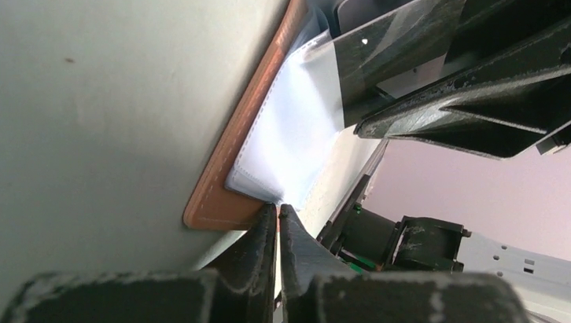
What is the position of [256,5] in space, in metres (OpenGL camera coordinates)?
(-0.008, 0.040, -0.087)

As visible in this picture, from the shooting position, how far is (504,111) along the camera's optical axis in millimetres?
146

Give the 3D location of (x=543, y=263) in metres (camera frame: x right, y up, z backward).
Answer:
(0.266, -0.105, -0.346)

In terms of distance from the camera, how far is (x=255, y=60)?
96mm

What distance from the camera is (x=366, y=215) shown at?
0.447 m

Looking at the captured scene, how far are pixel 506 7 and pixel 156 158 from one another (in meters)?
0.142

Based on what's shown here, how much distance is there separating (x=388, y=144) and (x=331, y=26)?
25.03 inches

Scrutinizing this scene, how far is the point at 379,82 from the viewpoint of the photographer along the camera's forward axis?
0.143 m

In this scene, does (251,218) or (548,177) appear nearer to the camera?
(251,218)

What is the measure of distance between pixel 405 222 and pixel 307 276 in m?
0.404

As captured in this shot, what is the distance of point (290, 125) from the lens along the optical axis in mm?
123

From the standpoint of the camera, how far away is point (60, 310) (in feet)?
0.100

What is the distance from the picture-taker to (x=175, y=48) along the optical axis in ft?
0.220

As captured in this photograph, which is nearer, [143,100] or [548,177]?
[143,100]

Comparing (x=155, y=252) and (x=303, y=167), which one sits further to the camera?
(x=303, y=167)

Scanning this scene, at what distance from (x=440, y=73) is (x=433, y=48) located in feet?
0.050

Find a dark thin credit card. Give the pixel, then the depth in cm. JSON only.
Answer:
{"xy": [395, 52], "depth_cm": 12.9}

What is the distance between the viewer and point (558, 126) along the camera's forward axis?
0.143 m
